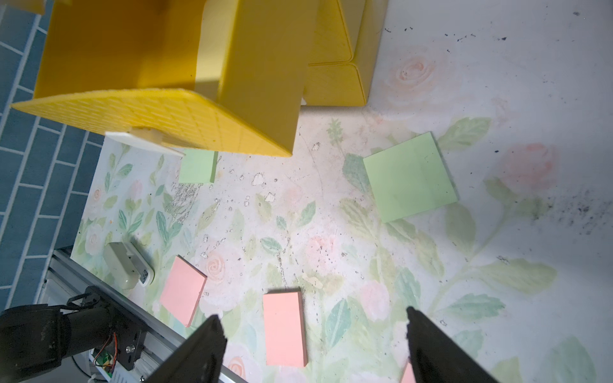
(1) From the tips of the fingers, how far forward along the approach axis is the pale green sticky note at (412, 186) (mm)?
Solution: 158
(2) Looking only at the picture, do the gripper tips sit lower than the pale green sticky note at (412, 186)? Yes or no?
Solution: yes
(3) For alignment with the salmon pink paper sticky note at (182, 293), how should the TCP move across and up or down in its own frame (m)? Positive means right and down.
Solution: [-0.207, 0.192]
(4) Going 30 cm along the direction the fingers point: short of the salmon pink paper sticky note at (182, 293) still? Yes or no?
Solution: no
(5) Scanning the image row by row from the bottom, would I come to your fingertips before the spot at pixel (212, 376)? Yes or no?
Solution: no
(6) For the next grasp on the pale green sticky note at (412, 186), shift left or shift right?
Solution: right
